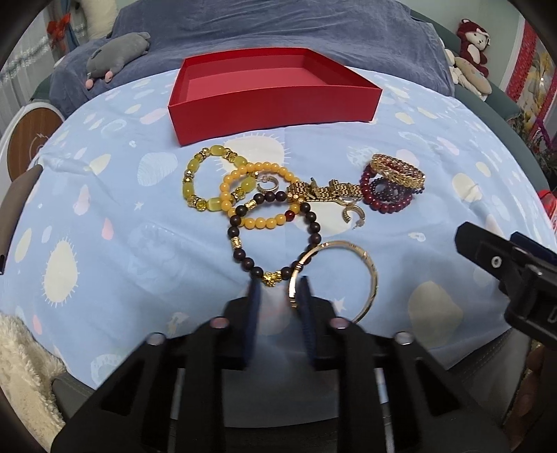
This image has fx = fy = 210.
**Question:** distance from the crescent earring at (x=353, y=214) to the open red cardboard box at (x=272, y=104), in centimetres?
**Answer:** Around 13.1 cm, point to point.

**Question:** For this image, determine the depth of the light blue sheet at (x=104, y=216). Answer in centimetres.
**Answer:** 14.7 cm, roughly.

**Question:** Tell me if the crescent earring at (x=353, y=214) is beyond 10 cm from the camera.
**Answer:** Yes.

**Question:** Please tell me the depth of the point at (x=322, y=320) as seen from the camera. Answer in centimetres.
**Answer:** About 8.3 cm from the camera.

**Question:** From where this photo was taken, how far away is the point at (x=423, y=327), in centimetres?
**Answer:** Maybe 11.1 cm.

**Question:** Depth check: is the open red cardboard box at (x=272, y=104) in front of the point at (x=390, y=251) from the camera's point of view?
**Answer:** No.

